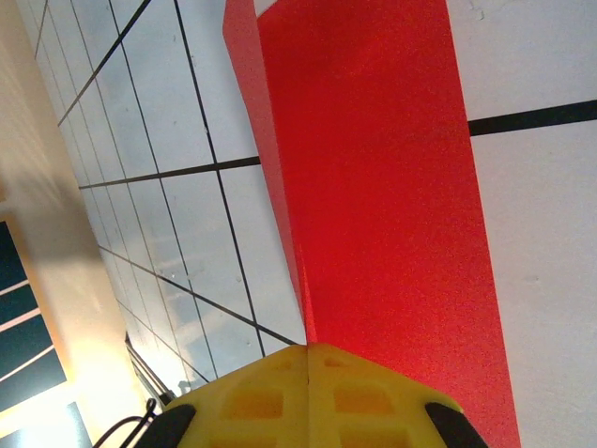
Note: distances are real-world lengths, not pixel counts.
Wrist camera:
The Euclidean distance from the spot at pixel x=197, y=88 to the spot at pixel x=200, y=40 measures 2.5 cm.
The spot at pixel x=57, y=40 has a depth from the camera of 41.4 cm.
Seen from the camera, the spot at pixel x=514, y=359 lies at a depth of 10.4 cm.
Ranking the spot at pixel x=284, y=371 and the spot at pixel x=200, y=40 by depth, the farther comes out as the spot at pixel x=200, y=40.
The distance from the camera to the spot at pixel x=585, y=183 is 8.0 cm.
The spot at pixel x=197, y=88 sits 19.9 cm from the camera.
The spot at pixel x=507, y=177 lies at roughly 9.2 cm from the camera.
